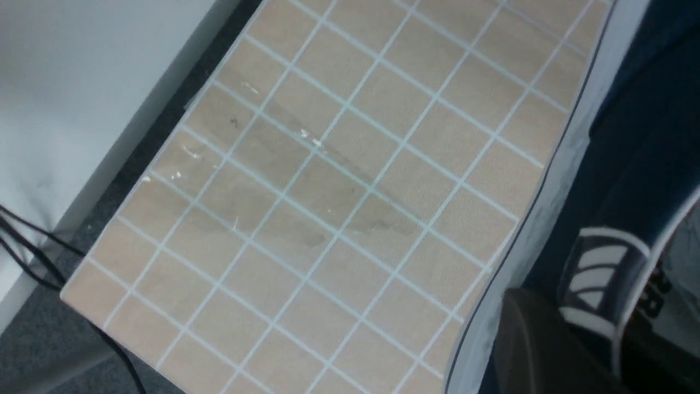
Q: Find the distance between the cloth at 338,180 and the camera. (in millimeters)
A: 344 mm.
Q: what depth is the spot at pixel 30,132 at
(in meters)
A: 0.362 m.
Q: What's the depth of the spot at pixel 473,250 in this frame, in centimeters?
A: 33.6 cm.
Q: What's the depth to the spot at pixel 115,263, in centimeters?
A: 35.4 cm.
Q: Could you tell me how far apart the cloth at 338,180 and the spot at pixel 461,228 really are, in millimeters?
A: 90 mm.
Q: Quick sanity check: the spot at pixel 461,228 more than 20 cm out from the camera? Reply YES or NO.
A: YES.
